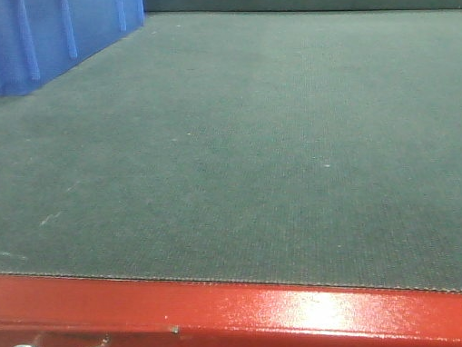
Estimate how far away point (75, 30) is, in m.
0.681
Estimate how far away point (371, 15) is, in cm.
105.4
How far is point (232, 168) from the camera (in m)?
0.395
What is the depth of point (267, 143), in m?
0.445
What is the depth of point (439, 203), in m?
0.337
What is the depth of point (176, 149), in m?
0.433
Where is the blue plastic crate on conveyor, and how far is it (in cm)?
(47, 7), 60.1 cm
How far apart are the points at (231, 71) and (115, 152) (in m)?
0.291
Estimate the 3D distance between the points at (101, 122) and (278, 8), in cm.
67.6
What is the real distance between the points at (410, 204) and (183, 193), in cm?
17.7
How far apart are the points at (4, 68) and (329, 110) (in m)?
0.394
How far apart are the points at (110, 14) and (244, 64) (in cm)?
27.3
